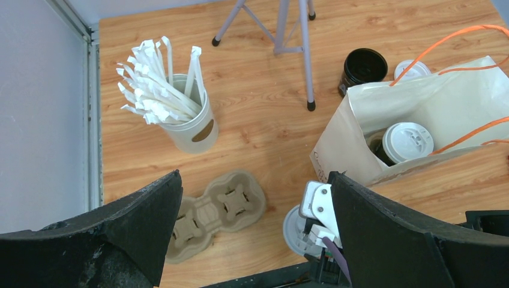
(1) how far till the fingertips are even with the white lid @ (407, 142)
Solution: ~22.6 centimeters
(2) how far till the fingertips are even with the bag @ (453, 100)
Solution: ~23.8 centimeters
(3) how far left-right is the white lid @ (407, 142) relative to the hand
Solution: 27.4 centimeters right
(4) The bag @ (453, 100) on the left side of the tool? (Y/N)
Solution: N
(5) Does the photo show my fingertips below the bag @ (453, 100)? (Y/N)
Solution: Y
